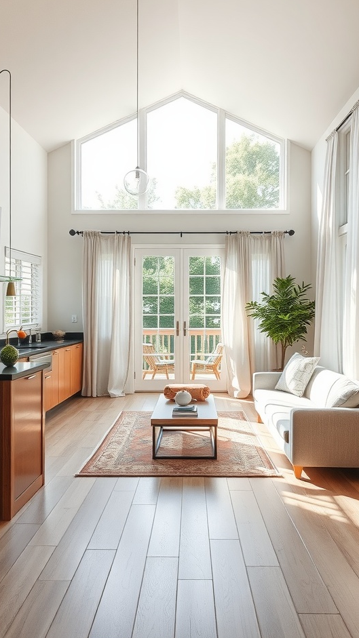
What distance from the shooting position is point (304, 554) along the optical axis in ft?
8.95

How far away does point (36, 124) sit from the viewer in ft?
22.2

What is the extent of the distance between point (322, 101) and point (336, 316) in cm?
256

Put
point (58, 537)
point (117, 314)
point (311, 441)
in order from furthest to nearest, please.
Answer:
point (117, 314) → point (311, 441) → point (58, 537)

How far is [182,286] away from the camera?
7.81 metres

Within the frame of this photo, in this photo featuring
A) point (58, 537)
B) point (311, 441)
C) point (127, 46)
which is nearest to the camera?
point (58, 537)

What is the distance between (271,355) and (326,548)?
15.8 feet

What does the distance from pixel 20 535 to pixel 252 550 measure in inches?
51.5

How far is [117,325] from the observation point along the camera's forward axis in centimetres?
757

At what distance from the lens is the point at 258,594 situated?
2330 mm

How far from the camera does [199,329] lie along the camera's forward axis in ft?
25.5

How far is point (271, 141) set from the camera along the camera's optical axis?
308 inches

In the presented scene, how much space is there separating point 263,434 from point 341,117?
381cm

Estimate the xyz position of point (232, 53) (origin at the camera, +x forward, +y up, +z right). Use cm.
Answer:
(606, 318, 63)

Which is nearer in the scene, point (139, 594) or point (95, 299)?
point (139, 594)

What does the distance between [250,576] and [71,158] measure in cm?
683

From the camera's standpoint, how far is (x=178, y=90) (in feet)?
25.4

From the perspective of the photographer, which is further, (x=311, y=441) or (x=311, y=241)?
(x=311, y=241)

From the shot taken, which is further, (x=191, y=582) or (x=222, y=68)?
(x=222, y=68)

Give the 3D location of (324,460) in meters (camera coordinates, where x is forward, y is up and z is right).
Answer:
(3.83, -1.05, 1.08)

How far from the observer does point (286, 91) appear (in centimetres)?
628

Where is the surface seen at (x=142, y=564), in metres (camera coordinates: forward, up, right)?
(2.59, -1.24, -0.18)

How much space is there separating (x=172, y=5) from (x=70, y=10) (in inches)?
49.1
